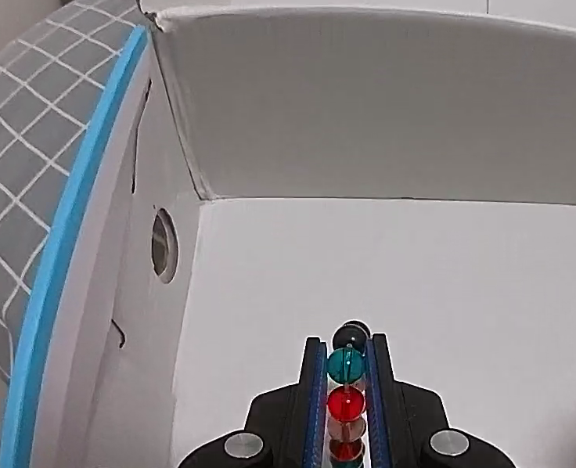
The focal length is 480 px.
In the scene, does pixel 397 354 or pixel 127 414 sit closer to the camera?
pixel 127 414

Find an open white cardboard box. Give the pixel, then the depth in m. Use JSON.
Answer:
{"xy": [426, 118], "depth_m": 0.218}

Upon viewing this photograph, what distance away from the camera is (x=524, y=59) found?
0.602 feet

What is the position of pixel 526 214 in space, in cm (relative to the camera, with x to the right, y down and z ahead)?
(14.0, -1.2, 26.0)

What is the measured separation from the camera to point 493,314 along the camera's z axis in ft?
0.74

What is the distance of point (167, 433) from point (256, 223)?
0.12 m

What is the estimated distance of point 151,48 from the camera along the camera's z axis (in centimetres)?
18.3

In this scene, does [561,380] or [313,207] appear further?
[313,207]

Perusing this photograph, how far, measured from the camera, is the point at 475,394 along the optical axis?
205 millimetres

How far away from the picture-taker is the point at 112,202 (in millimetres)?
152

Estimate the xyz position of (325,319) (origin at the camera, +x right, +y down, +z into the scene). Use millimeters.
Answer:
(18, 42, 232)

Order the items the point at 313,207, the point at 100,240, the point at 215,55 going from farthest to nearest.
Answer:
the point at 313,207
the point at 215,55
the point at 100,240

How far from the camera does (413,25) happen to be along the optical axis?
0.18 m

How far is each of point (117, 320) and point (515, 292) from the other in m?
0.19

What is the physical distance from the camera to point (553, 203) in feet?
0.86

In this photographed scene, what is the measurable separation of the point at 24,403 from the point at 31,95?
1.082 ft

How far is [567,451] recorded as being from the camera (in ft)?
0.60

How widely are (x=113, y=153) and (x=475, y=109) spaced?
16.0 centimetres
